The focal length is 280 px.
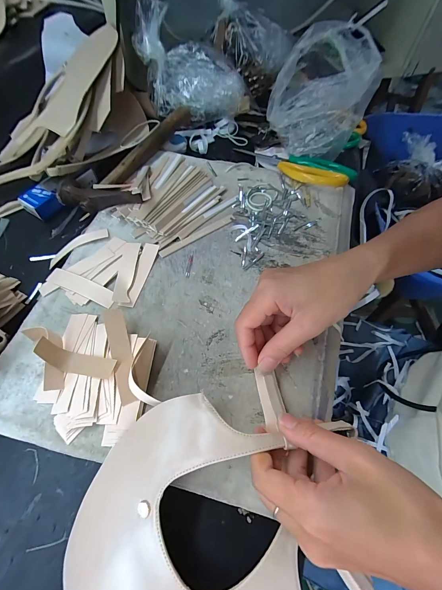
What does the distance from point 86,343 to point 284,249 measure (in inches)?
9.41

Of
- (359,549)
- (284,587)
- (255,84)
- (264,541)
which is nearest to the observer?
(359,549)

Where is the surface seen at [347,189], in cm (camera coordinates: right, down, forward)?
(17.0, -14.2, 39.4)

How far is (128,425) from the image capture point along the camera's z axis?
0.711ft

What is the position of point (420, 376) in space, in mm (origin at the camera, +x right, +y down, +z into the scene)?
(238, 99, 340)

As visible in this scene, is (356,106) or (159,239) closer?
(159,239)

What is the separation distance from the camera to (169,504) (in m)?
0.21

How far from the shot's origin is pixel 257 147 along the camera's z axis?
1.554ft

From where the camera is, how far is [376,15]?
22.43 inches

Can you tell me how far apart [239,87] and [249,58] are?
0.320 feet

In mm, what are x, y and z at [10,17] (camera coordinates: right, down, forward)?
(-407, -533, 547)

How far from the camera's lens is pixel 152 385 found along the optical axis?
24.4cm

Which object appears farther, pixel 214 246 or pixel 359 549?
pixel 214 246

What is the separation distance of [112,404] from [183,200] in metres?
0.25

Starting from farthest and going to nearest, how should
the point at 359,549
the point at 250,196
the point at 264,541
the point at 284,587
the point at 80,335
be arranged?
1. the point at 250,196
2. the point at 80,335
3. the point at 264,541
4. the point at 284,587
5. the point at 359,549

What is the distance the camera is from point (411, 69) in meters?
0.61

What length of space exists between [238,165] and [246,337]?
0.943ft

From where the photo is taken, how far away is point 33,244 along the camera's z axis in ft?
1.19

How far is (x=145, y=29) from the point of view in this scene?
0.43 metres

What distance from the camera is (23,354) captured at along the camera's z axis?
10.01 inches

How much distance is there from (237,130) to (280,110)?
9.9cm

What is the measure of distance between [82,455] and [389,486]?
21.6cm

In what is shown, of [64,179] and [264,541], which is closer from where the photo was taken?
[264,541]
